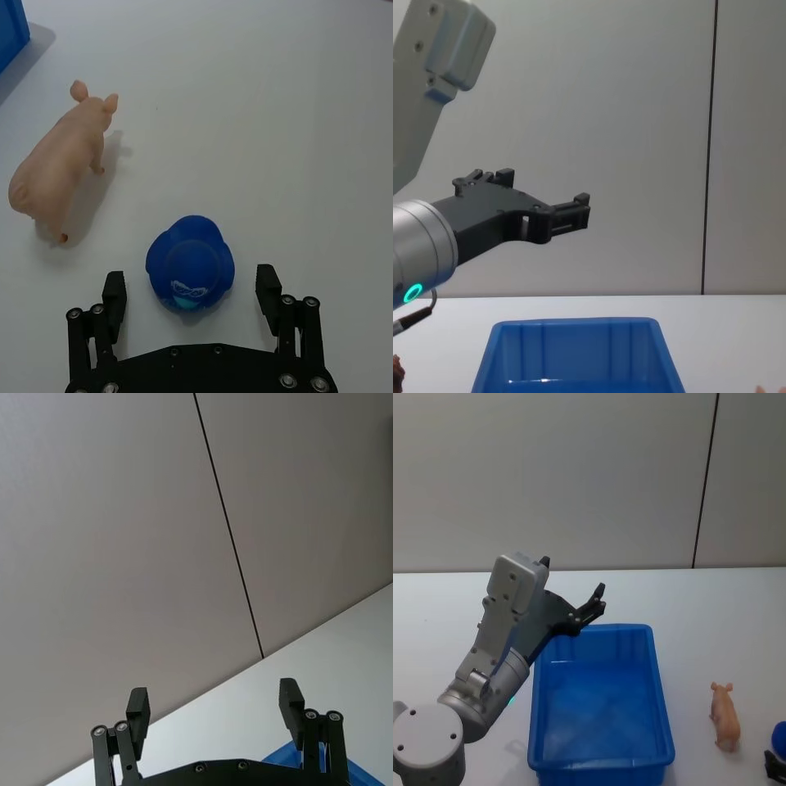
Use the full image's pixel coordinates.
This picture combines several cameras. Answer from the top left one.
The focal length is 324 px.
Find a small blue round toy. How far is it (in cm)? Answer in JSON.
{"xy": [190, 262], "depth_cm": 15.0}
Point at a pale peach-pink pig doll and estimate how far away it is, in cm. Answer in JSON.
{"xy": [59, 168], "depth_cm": 16.2}
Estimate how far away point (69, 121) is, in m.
0.180
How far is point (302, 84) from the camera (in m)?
0.303
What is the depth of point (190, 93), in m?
0.277
